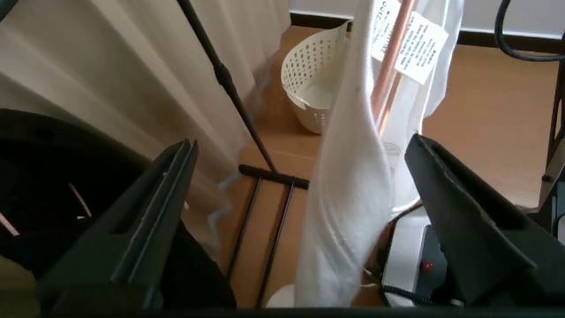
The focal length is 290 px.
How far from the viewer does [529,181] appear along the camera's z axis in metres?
1.175

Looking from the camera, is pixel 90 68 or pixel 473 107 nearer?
pixel 90 68

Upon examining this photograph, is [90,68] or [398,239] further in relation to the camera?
[398,239]

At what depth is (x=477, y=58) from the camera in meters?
1.397

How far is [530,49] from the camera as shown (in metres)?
1.284

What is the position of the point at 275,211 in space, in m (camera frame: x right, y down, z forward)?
(-0.018, 0.247, 1.378)

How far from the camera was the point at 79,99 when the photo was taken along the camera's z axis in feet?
1.929

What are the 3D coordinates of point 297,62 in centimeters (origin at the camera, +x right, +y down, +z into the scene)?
(8.4, -44.8, 131.4)

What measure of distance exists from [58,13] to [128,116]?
289 millimetres

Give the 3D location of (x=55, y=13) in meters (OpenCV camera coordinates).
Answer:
(-0.394, -0.257, 0.499)

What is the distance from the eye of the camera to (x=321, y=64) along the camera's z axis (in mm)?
1354

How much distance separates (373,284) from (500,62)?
3.967 ft

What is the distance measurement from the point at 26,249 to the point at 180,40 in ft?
2.341

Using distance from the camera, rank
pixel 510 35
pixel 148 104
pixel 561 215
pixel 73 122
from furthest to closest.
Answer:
pixel 510 35 > pixel 148 104 > pixel 73 122 > pixel 561 215

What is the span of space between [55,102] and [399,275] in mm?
1074

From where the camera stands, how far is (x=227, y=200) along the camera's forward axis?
4.673 ft

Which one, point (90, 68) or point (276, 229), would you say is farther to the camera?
point (276, 229)

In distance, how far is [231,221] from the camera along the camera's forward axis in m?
1.406

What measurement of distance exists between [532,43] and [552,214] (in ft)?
4.165

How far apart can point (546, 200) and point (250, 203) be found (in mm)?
1132

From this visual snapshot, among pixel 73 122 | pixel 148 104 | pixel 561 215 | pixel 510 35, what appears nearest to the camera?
pixel 561 215

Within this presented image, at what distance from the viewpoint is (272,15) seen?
133.0 centimetres

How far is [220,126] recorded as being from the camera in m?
1.229
